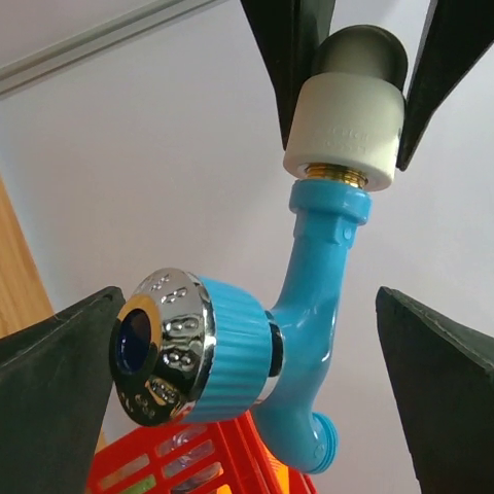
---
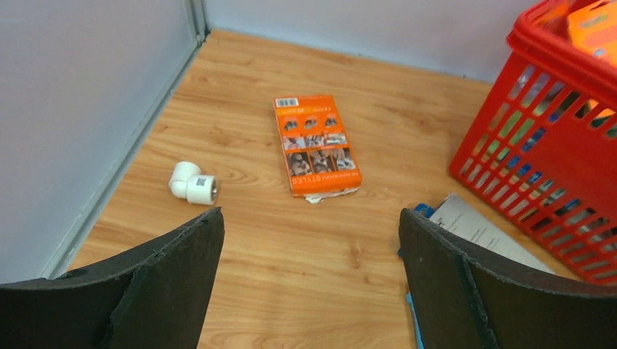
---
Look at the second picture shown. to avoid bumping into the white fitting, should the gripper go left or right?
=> right
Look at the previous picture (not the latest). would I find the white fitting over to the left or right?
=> right
